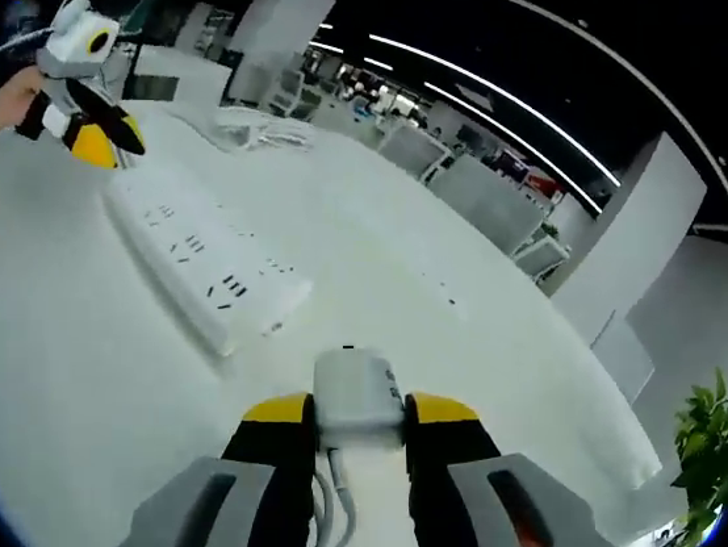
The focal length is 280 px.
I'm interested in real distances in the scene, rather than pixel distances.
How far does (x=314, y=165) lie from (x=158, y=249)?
0.40 metres

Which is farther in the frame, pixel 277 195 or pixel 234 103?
pixel 234 103

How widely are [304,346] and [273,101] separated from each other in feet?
11.41

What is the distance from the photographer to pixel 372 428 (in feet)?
0.31

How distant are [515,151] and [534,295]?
432.8cm

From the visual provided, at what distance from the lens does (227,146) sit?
0.38 meters

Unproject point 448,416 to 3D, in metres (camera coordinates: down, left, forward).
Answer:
(0.052, -0.031, 0.089)

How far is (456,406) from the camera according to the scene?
0.309 feet

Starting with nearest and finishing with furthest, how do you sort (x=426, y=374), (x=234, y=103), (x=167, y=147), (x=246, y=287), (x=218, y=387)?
1. (x=218, y=387)
2. (x=246, y=287)
3. (x=426, y=374)
4. (x=167, y=147)
5. (x=234, y=103)

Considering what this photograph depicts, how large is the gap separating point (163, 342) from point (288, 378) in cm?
8.4

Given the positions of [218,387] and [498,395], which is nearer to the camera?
[218,387]

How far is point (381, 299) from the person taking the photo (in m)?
0.28

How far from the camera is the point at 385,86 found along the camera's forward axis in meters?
4.15

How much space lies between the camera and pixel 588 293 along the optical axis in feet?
5.87

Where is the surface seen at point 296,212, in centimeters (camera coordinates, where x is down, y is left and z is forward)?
(-7.5, 8.3, 33.0)

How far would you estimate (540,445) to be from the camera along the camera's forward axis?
0.23 m

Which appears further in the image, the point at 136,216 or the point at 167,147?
the point at 167,147

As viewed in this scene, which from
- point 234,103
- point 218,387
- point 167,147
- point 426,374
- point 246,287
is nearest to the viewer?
point 218,387

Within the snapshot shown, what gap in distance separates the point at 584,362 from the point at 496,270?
0.36 metres

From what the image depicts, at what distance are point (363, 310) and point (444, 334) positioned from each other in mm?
104

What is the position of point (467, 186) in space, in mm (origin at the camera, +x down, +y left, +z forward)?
(-351, -414, 1026)

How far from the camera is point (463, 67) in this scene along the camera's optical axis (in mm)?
3366

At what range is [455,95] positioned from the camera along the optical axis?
153.55 inches
